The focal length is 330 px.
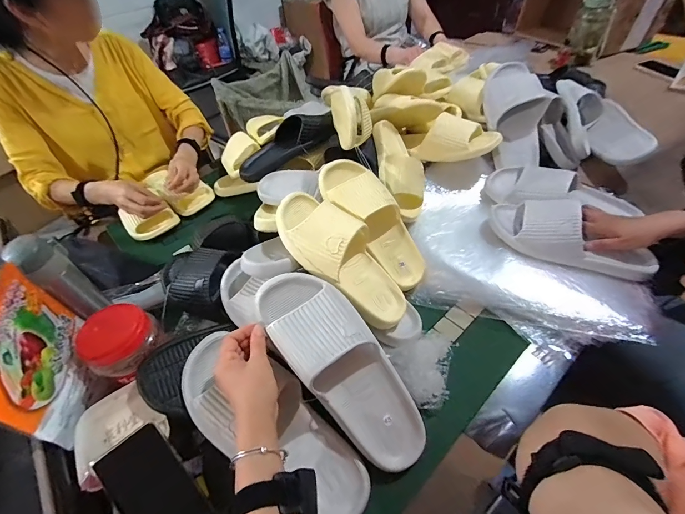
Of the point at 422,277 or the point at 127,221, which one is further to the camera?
the point at 127,221

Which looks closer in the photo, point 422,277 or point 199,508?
point 199,508

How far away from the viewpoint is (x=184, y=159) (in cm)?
78.7

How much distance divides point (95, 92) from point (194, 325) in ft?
2.290

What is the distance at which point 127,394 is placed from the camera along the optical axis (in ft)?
1.483

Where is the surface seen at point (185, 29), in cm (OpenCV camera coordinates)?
(-98.9, -143.2, 205.3)

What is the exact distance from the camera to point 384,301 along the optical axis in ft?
1.682

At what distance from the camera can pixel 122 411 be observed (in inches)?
17.21

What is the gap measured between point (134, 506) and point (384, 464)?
0.295m

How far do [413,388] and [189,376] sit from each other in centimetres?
30.4

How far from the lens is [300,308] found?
41.9 centimetres

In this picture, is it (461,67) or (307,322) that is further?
(461,67)

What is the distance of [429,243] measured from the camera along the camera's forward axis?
0.616 meters

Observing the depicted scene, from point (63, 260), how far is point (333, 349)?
41.6 cm

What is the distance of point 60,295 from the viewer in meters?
0.471

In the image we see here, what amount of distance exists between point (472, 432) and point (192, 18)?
8.689 feet

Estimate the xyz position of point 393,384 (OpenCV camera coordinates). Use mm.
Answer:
(66, 167, 428)

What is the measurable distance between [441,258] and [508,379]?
0.224 m

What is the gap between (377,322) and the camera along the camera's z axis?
19.44 inches

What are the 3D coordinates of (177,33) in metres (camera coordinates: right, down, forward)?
(-1.035, -1.406, 2.056)

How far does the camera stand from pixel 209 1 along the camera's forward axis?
2141 millimetres

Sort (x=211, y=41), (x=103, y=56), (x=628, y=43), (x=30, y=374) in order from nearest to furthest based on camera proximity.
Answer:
1. (x=30, y=374)
2. (x=103, y=56)
3. (x=628, y=43)
4. (x=211, y=41)

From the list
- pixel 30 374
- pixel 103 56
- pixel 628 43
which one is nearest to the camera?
pixel 30 374
